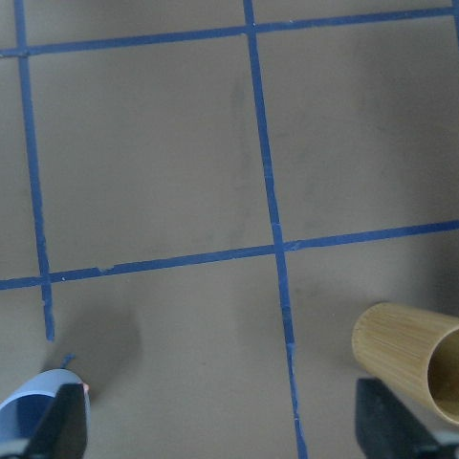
- Looking down from my wrist, is the cup at [427, 354] off to my left? (yes/no)
- No.
- How much more must the gripper move forward for its fingers to be level with the cup at [427, 354]?
- 180 millimeters.
